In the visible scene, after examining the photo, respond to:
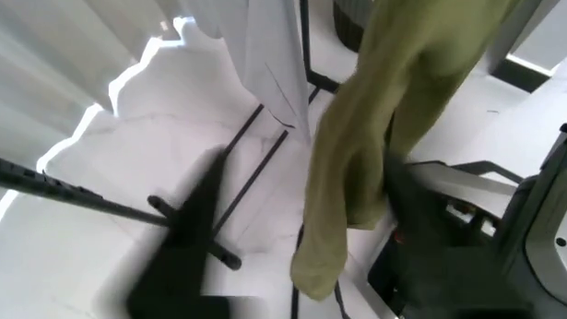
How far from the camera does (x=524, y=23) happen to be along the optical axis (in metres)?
1.17

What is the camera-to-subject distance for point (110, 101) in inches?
48.39

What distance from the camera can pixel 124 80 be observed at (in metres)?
1.28

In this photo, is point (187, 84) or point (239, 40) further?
point (187, 84)

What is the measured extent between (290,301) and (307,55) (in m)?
0.82

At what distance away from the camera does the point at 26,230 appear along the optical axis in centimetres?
110.4

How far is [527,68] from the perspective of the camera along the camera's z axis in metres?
1.00

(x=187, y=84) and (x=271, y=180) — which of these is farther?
(x=187, y=84)

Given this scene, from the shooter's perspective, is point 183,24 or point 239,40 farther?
point 183,24

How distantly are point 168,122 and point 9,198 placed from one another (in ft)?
2.21

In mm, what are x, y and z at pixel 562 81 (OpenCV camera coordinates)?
(969, -271, 1053)

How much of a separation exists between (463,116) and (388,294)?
70.8cm

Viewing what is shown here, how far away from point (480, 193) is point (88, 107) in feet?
4.55

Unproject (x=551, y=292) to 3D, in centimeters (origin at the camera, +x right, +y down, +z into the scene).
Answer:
(23.6, 11.7, 26.6)

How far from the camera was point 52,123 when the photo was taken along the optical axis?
112.6 cm

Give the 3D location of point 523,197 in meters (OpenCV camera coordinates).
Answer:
(0.269, 0.043, 0.338)

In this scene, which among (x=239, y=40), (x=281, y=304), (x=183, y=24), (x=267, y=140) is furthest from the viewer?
(x=183, y=24)

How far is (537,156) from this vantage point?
3.218 feet

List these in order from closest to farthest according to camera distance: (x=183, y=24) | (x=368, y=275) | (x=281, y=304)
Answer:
(x=368, y=275) → (x=281, y=304) → (x=183, y=24)

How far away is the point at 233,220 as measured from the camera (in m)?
1.03

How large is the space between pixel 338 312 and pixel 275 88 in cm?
68.2

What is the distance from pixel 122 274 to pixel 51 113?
66.1cm

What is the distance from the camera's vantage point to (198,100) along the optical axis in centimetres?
121.8
